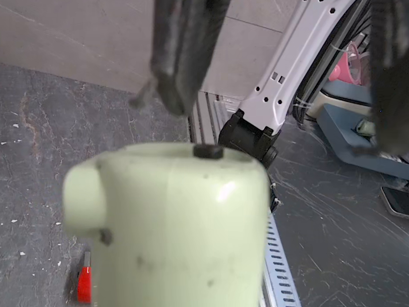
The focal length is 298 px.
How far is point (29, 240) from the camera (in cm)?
39.5
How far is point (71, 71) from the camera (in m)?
0.731
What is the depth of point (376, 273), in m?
0.501
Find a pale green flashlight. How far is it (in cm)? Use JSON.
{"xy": [173, 277], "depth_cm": 5.5}
